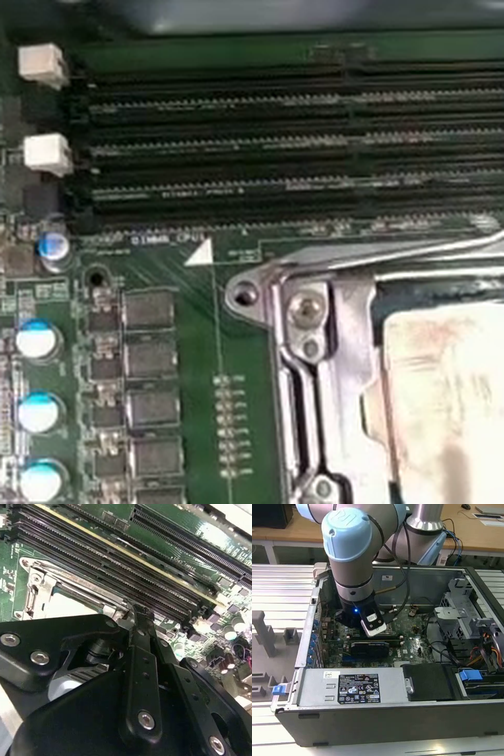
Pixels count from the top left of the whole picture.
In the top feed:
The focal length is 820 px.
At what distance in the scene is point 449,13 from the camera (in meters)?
0.197

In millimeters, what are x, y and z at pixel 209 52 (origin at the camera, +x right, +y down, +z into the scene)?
(-10, -47, 193)

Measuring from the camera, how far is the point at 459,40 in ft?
0.654

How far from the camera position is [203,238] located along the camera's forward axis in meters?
0.183

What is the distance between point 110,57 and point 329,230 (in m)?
0.064

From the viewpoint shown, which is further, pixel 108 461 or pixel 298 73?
pixel 298 73

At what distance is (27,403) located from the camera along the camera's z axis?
16.3 centimetres

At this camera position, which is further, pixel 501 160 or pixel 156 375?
pixel 501 160

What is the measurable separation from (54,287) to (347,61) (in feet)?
0.283

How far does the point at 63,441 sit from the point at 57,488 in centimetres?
1.2

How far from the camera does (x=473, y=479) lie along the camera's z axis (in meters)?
0.170

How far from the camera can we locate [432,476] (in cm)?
17.0

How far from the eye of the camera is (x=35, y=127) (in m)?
0.181

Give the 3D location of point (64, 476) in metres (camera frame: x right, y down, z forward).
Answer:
(-0.038, 0.046, 0.167)

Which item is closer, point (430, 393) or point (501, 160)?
point (430, 393)

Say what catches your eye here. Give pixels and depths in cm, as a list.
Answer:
- cpu cover [310,380]: 17.4 cm

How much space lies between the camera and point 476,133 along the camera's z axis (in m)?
0.195

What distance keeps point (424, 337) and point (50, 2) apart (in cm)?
10.8
